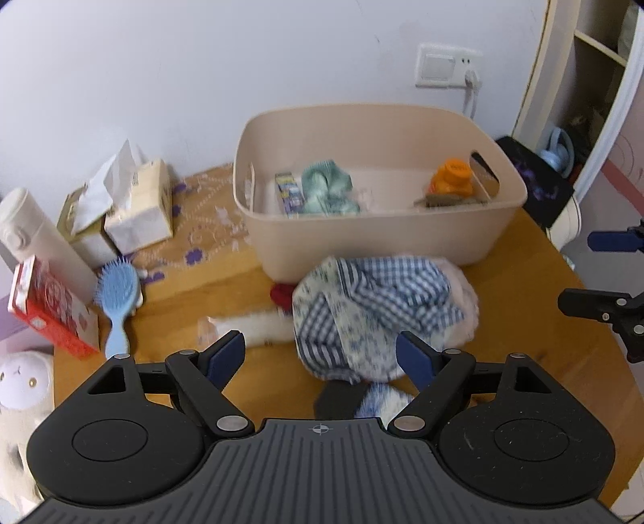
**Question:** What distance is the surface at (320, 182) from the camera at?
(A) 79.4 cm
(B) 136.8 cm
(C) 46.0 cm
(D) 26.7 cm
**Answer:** (D) 26.7 cm

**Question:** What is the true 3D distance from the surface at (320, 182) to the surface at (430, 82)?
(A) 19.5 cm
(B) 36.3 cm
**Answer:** (B) 36.3 cm

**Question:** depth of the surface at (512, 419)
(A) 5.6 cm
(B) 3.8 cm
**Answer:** (A) 5.6 cm

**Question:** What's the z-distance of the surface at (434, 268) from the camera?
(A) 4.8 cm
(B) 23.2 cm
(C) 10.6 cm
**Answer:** (B) 23.2 cm

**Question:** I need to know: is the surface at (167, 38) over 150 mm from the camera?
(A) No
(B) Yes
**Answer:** (B) Yes

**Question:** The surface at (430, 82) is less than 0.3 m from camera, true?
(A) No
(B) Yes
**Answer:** (A) No

